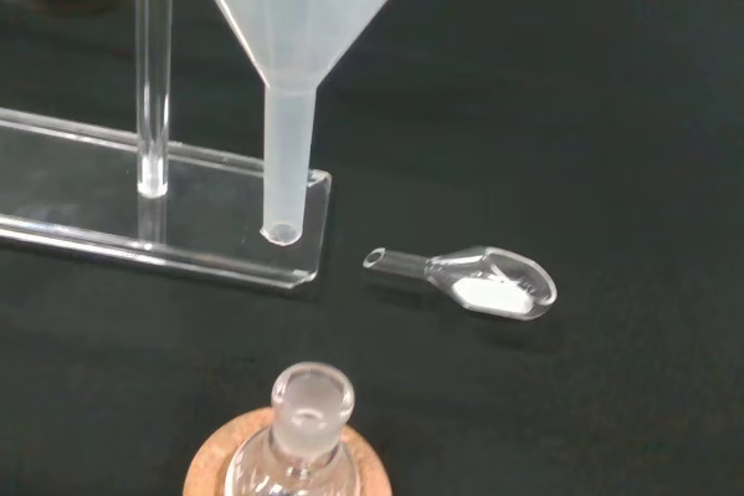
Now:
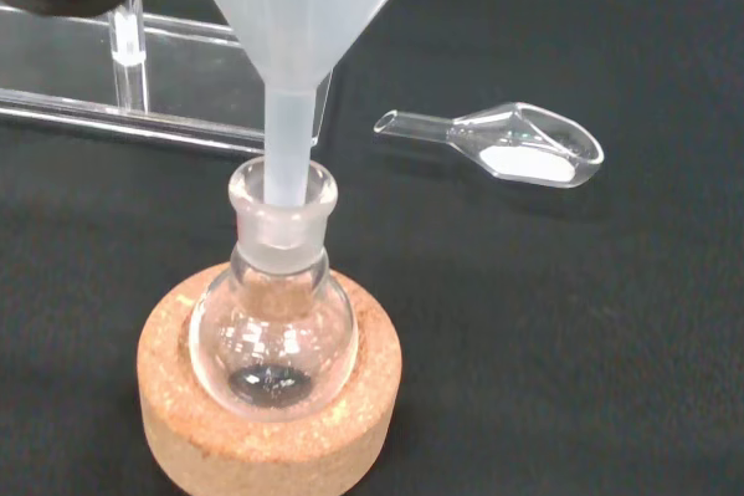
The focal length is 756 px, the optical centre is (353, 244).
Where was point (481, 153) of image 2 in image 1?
[454, 285]
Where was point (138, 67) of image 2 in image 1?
[161, 199]
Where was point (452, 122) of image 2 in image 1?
[430, 261]
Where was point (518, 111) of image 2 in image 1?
[487, 255]
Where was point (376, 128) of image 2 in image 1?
[366, 263]
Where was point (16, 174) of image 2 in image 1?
[61, 308]
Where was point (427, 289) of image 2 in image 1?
[409, 419]
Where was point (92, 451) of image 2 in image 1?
out of view
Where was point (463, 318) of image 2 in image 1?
[438, 448]
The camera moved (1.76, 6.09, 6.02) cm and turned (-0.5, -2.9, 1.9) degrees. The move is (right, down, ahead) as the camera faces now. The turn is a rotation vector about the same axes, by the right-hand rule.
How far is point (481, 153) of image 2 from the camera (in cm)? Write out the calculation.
Same point in image 1: (454, 285)
Lens distortion: small
Without the rotation = (454, 285) rotated by (0.5, 2.9, -1.9) degrees = (494, 275)
Parallax in y = 275 - 153 = 122 px
Pixels from centre = 275 - 244 = 31 px
Depth = (focal length * move down - pixels from centre * move ahead) / parallax = (756 * 6.09 - 31 * 6.02) / 122 = (4604.04 - 186.62) / 122 = 4417.42 / 122 = 36.2 cm
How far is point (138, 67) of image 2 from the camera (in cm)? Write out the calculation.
Same point in image 1: (161, 199)
Lens distortion: small
Without the rotation = (161, 199) rotated by (0.5, 2.9, -1.9) degrees = (200, 199)
Parallax in y = 199 - 67 = 132 px
Pixels from centre = 199 - 244 = -45 px
Depth = (focal length * move down - pixels from centre * move ahead) / parallax = (756 * 6.09 - (-45) * 6.02) / 132 = (4604.04 - (-270.9)) / 132 = 4874.94 / 132 = 36.9 cm
